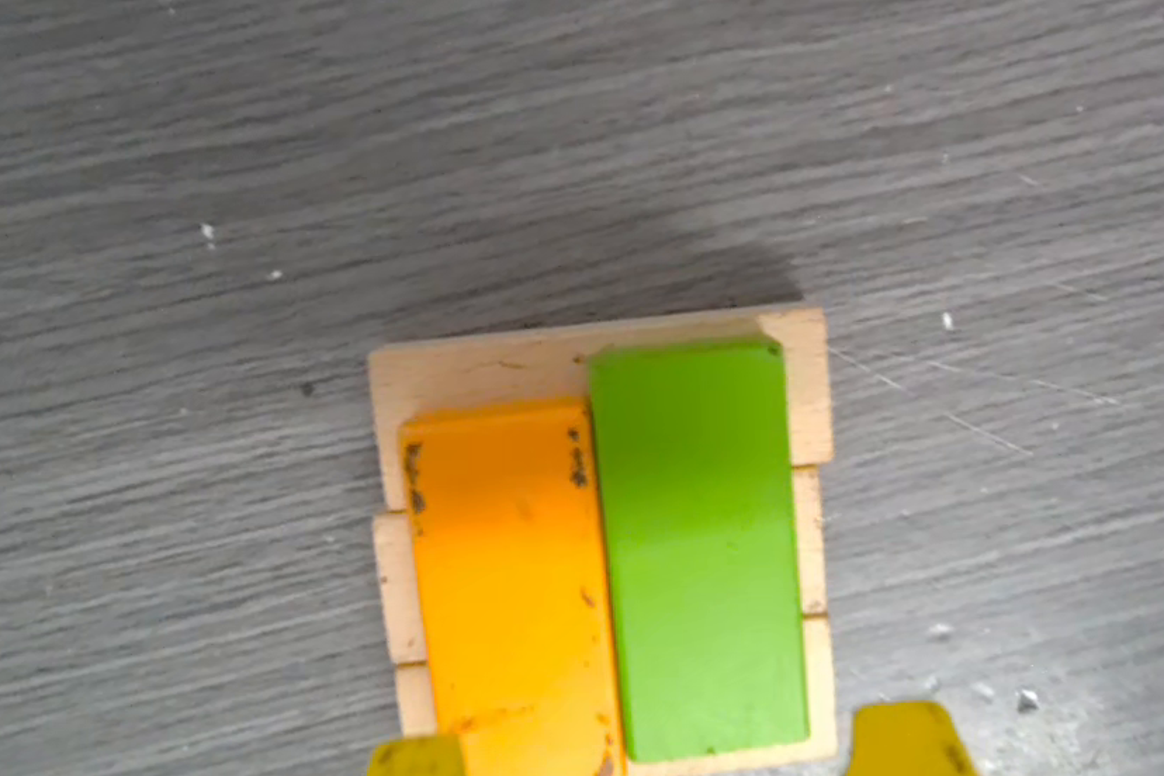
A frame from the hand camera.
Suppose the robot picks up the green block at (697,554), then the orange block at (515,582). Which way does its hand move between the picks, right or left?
left

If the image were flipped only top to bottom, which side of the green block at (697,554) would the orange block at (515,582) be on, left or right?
left

